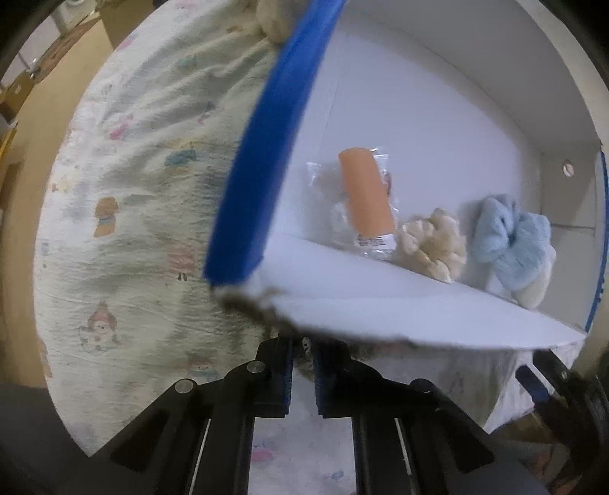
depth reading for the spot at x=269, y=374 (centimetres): 7.6
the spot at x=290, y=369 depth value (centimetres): 8.2
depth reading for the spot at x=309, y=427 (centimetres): 12.4
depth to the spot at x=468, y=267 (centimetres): 16.3
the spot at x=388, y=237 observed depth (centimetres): 13.5
